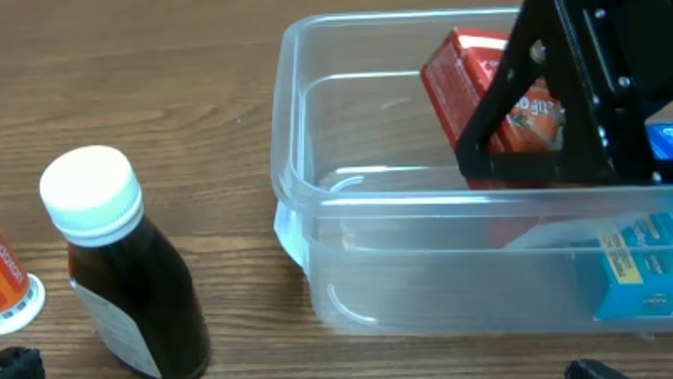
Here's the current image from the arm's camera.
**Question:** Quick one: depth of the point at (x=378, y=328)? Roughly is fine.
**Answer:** It's roughly 25 cm from the lens.

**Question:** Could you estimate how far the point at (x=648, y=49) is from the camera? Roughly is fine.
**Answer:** Its depth is about 15 cm.

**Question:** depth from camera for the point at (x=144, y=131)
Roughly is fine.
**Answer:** 37 cm, roughly.

